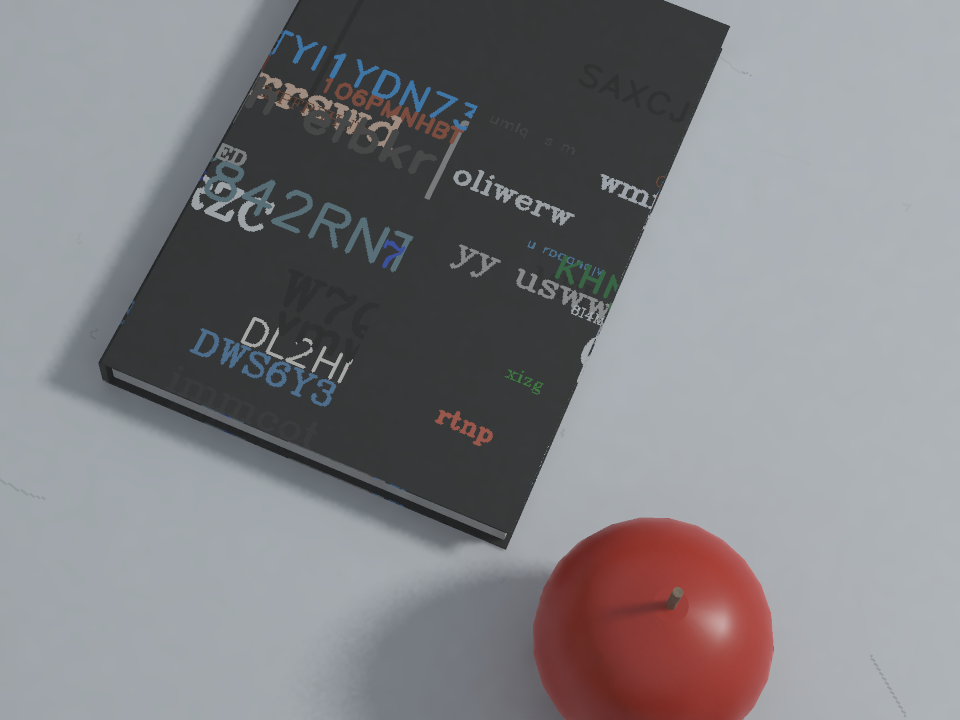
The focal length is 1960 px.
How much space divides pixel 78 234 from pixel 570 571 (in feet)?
0.584

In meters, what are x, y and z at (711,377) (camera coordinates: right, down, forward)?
(0.065, 0.005, 0.552)

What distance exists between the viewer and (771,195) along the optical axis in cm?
57.8

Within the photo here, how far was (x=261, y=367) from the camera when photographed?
0.529 metres

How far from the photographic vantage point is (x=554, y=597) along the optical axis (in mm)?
480

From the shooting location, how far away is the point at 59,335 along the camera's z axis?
54.3cm

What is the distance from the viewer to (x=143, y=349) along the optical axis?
529mm

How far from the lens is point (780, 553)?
53.2 centimetres

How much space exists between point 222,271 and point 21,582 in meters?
0.100

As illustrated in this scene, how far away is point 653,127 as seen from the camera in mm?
569

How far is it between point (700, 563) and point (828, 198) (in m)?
0.151

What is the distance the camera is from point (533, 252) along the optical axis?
54.9cm

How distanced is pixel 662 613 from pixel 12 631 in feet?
0.557

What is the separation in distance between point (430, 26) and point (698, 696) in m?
0.221

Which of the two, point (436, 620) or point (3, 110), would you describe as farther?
point (3, 110)

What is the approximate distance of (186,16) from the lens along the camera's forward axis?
58.8 cm

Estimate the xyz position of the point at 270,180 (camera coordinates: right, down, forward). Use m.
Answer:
(-0.059, -0.050, 0.553)

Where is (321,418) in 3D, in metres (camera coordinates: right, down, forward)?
(-0.042, 0.016, 0.524)

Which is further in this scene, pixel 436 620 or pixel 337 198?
pixel 337 198

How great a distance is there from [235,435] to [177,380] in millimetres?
22
